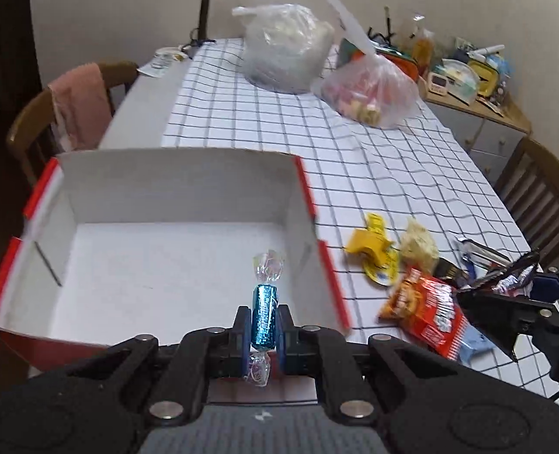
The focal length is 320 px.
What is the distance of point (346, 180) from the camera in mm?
516

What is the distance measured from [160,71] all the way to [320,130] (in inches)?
17.40

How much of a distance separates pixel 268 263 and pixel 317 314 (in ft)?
0.418

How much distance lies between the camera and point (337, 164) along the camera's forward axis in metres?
0.543

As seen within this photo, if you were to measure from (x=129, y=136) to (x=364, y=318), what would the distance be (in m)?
0.471

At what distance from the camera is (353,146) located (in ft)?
1.927

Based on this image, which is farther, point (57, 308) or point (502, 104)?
point (502, 104)

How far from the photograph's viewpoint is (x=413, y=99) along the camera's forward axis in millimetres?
631

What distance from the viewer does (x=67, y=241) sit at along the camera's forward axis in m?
0.328

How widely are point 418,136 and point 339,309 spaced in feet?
1.962

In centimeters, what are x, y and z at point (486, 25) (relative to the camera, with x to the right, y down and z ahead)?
(86.3, -83.2, 93.6)

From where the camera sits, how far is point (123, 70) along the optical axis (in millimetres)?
716

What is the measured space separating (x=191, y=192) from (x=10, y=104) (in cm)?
266.0

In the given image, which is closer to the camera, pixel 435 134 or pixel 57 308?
pixel 57 308

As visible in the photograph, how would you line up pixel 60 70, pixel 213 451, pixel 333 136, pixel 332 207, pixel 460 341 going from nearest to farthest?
1. pixel 213 451
2. pixel 460 341
3. pixel 332 207
4. pixel 333 136
5. pixel 60 70

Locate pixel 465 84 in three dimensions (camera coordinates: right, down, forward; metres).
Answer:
(0.624, -0.477, 0.879)

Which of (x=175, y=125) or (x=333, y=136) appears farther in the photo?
(x=333, y=136)

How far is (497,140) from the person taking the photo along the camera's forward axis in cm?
98.5

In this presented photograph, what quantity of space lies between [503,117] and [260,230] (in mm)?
1114

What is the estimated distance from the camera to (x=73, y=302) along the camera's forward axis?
29.3 centimetres

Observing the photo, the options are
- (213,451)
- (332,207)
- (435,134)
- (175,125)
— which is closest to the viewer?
(213,451)

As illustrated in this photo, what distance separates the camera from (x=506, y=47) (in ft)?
3.255

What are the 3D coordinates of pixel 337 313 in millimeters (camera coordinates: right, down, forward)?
(44, 64, 234)
